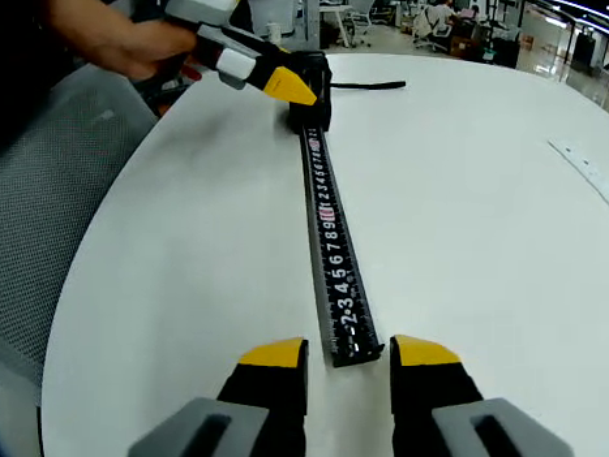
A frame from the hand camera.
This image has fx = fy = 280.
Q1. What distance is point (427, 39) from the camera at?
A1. ~355.2 cm

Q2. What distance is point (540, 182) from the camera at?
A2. ~20.5 cm

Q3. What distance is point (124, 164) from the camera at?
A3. ~33.4 cm

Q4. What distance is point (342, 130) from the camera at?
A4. ~29.0 cm

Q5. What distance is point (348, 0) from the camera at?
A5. ~332.5 cm

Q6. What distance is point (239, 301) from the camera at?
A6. ~16.4 cm

